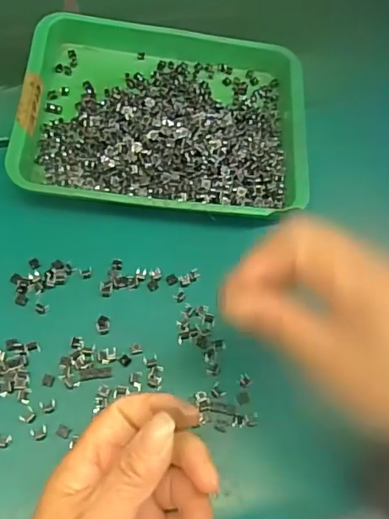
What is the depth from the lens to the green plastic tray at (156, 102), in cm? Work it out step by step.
Edge pixels: (18, 100), (305, 140)
Physical size parallel to the image plane ~ 22.6 cm
Size in pixels = sqrt((305 - 18)**2 + (140 - 100)**2) = 290 px
Focal length ~ 490 px
Distance = focal length * physical size / size in pixels = 490 * 22.6 / 290 = 38.2 cm
